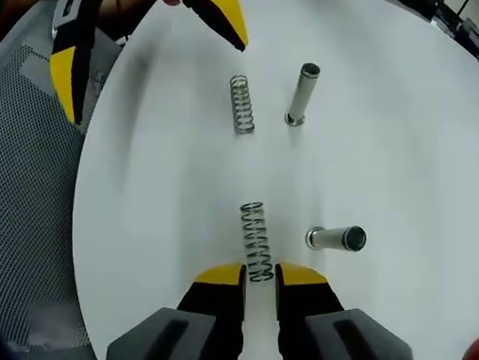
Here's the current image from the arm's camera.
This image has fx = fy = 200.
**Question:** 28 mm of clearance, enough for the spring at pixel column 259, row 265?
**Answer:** yes

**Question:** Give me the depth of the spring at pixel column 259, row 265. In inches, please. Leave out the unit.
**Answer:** 4.8

